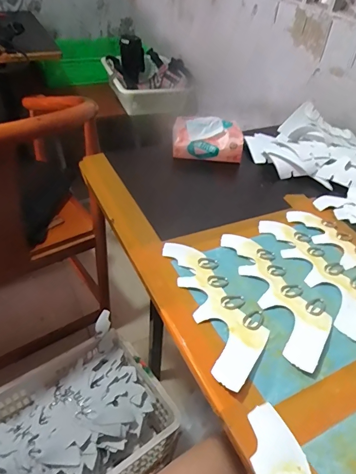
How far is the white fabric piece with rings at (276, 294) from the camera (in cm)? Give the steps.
Opposite edges: (232, 234), (311, 374)
Real span ≈ 21.3 cm
Span in the image = √((311 − 232)² + (374 − 234)²) = 161 px
Focal length ≈ 380 px
Depth = focal length × real span / span in the image = 380 × 21.3 / 161 = 50.3 cm
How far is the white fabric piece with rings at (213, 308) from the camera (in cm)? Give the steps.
Opposite edges: (176, 243), (238, 392)
Real span ≈ 20.3 cm
Span in the image = √((238 − 176)² + (392 − 243)²) = 161 px
Depth = focal length × real span / span in the image = 380 × 20.3 / 161 = 47.9 cm
